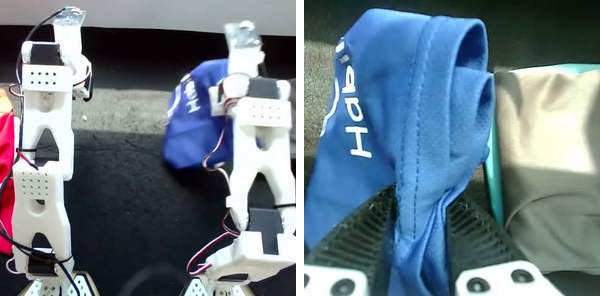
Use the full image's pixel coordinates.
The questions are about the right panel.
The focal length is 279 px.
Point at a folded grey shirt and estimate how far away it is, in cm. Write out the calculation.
Pixel: (554, 185)
Opposite edges: (557, 64), (557, 271)
Size in the image = 271 - 64 = 207 px
Physical size ≈ 15.8 cm
Depth = focal length × physical size / size in the image = 279 × 15.8 / 207 = 21.3 cm
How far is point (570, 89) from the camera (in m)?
0.21
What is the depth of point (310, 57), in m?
0.25
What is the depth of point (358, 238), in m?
0.09
